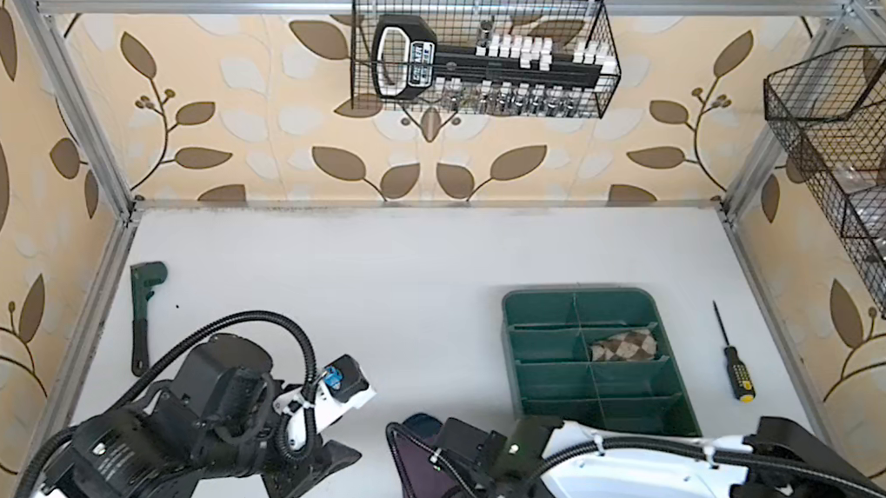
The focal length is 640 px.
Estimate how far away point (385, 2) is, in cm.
91.9
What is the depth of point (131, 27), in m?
0.986
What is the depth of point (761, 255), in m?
1.209
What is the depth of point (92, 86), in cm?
107.1
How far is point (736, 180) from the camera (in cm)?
120.9
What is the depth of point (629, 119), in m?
1.106
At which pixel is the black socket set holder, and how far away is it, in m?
(499, 75), 0.846 m
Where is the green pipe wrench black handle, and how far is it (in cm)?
(143, 275), 110.1 cm
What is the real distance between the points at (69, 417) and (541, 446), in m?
0.725
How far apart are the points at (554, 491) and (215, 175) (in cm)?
87.7
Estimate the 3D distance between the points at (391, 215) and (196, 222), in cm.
37.5
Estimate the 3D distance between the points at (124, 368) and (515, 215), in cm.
73.2
